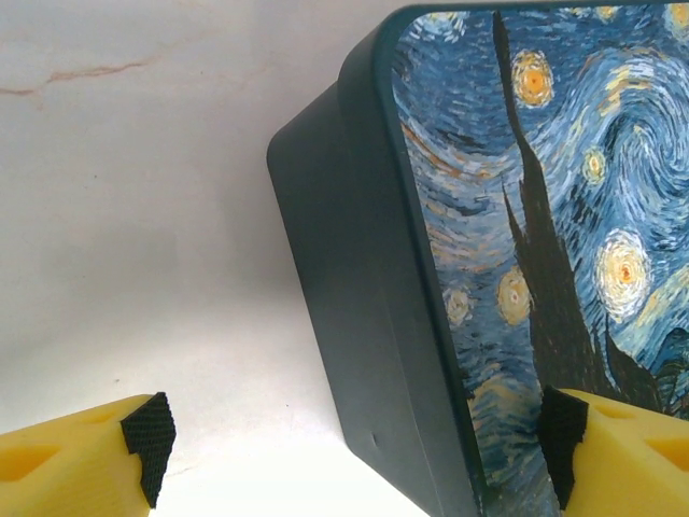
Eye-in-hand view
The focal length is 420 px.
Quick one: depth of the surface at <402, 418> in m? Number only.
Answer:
0.101
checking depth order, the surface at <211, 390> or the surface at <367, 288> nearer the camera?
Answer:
surface at <367, 288>
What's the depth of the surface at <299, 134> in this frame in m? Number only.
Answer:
0.108
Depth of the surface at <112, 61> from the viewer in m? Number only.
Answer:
0.118
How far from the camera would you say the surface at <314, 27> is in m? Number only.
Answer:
0.146
